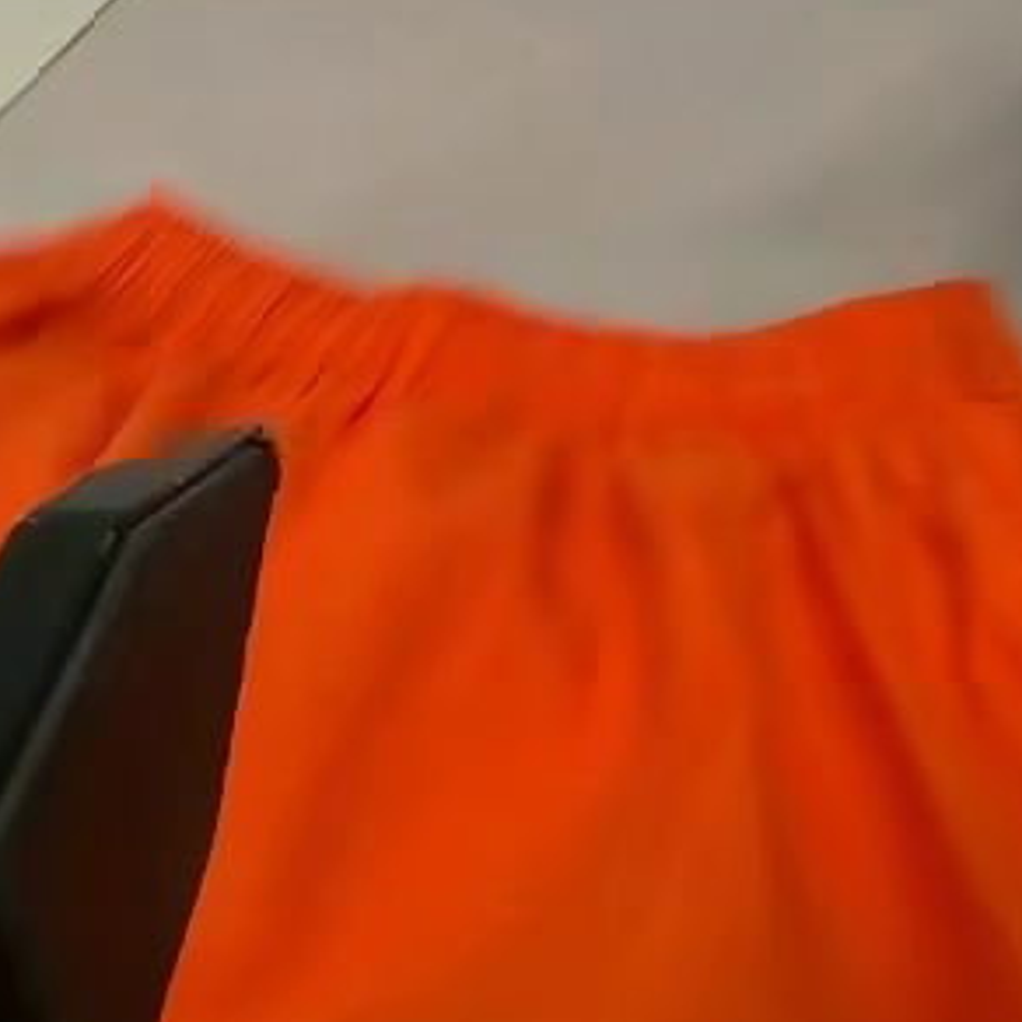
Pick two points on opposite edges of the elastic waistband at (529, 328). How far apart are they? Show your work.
Real size ≈ 21.3 cm
Edges: (82, 280), (1018, 381)
Apparent size = √((1018 - 82)² + (381 - 280)²) = 941 px
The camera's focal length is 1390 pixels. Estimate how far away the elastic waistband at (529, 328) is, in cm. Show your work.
Distance from the camera = focal length · real size / apparent size = 1390 · 21.3 / 941 = 31.5 cm
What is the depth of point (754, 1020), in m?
0.185
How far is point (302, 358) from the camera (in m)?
0.304
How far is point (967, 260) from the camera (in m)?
0.347
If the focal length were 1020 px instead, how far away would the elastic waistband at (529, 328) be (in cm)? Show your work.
Distance from the camera = focal length · real size / apparent size = 1020 · 21.3 / 941 = 23.1 cm
